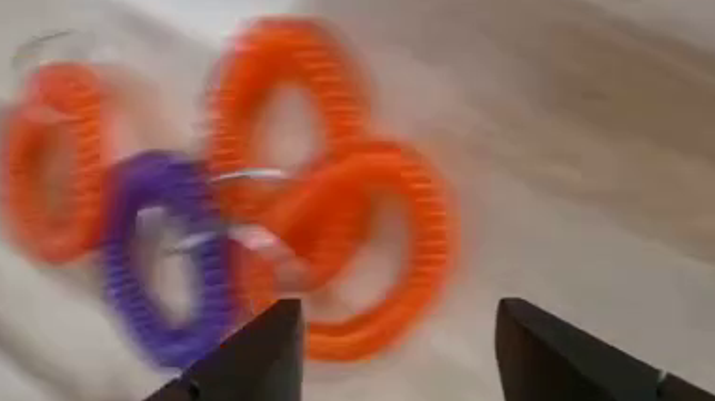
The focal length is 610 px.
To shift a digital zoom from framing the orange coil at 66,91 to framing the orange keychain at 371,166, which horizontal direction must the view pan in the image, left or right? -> right
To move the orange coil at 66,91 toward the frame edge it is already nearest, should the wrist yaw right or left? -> right
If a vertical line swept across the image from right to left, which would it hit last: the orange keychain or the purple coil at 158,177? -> the purple coil
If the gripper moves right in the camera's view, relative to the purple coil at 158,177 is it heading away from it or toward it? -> away from it
